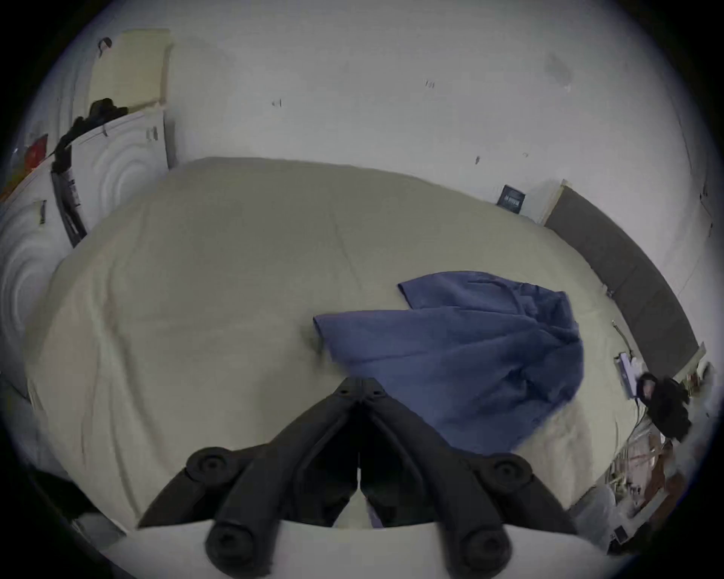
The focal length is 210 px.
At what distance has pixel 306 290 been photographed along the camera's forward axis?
274mm

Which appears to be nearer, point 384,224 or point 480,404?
point 480,404

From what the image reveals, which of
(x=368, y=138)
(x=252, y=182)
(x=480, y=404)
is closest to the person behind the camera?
(x=480, y=404)

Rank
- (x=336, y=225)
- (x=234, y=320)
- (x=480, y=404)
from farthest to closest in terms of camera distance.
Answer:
(x=336, y=225), (x=234, y=320), (x=480, y=404)

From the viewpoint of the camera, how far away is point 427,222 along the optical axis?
1.647 ft

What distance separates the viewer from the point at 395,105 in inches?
26.94

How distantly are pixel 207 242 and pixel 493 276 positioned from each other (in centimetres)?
53.8

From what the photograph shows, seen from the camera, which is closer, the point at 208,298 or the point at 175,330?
the point at 175,330

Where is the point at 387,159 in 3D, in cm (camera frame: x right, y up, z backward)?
(11.4, 60.2, -86.2)

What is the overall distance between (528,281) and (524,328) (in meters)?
0.249

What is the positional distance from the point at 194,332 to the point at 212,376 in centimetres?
6.3

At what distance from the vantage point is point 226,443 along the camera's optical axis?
133 mm

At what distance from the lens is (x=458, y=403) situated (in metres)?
0.193

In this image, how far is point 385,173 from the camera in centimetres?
83.7

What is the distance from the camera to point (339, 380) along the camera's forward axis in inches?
7.94

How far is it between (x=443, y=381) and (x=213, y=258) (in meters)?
0.363

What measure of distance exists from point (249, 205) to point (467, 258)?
49.2cm

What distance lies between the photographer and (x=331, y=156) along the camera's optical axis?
84.9 centimetres

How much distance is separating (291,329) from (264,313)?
4.2cm

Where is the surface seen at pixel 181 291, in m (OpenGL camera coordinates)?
(-0.252, -0.001, -0.229)

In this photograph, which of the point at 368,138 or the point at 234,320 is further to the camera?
the point at 368,138

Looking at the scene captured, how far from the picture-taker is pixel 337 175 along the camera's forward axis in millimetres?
676

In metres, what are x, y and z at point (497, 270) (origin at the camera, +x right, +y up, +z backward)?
(0.298, 0.045, -0.413)
